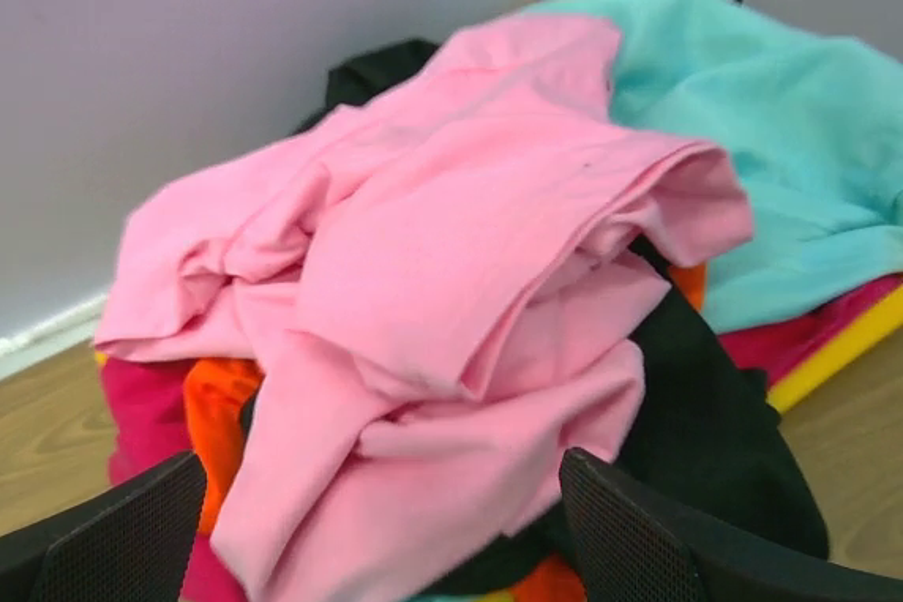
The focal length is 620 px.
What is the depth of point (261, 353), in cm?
27.0
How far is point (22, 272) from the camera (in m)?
0.400
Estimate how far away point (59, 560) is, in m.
0.089
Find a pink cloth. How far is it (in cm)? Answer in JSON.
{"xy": [420, 267], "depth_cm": 20.8}
